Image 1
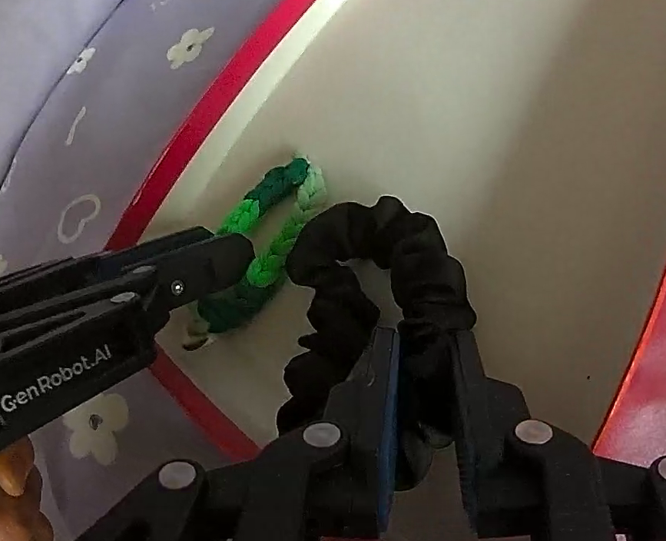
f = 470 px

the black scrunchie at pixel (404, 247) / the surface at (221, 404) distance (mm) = 89
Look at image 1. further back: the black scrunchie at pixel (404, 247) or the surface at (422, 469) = black scrunchie at pixel (404, 247)
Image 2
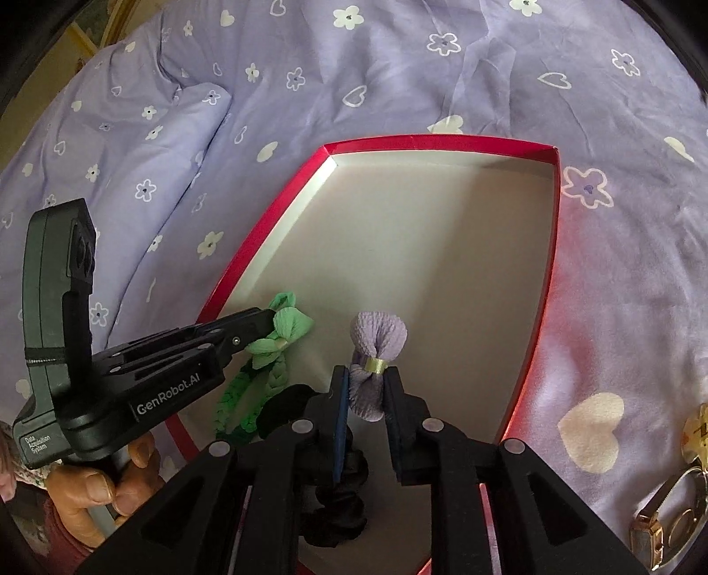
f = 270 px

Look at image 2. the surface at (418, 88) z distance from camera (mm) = 232
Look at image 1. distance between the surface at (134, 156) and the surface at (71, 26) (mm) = 297
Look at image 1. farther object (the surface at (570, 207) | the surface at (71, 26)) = surface at (71, 26)
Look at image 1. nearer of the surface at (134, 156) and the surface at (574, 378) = surface at (574, 378)
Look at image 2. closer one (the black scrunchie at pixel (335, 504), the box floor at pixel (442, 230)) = black scrunchie
